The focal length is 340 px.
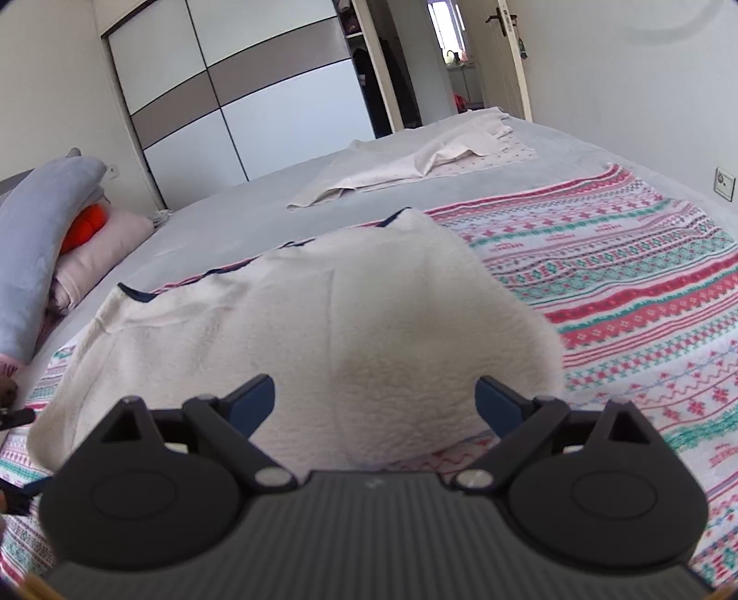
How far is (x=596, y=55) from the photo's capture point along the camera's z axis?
2.988ft

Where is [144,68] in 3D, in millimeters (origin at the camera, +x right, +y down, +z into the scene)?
(-1565, -1586, 1547)

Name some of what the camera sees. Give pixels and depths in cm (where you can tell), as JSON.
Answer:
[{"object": "grey bedsheet", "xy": [221, 226]}, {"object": "open door", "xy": [507, 55], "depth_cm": 147.4}, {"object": "sliding wardrobe", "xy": [240, 93], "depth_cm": 172.2}, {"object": "cream fleece garment", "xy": [286, 318], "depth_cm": 27.7}, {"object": "pale spotted garment", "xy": [415, 166], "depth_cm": 66.7}]

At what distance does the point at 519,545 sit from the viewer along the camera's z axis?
39 mm

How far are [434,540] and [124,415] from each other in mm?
81

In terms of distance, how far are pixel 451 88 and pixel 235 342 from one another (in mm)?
3908

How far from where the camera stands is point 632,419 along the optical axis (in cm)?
6.8

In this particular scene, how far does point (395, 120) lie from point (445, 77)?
1838mm

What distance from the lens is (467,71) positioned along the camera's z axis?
11.085 ft

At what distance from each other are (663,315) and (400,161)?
588 millimetres

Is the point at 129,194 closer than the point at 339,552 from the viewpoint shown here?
No

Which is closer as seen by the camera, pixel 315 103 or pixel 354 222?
pixel 354 222

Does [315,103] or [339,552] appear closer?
[339,552]

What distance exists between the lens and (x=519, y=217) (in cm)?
41.4

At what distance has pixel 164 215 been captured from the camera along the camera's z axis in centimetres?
136.3

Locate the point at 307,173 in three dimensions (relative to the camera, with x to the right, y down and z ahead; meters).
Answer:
(-0.210, -0.407, 1.040)

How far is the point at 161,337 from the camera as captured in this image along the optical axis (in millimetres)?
315

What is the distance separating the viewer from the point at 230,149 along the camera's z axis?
192.9 centimetres
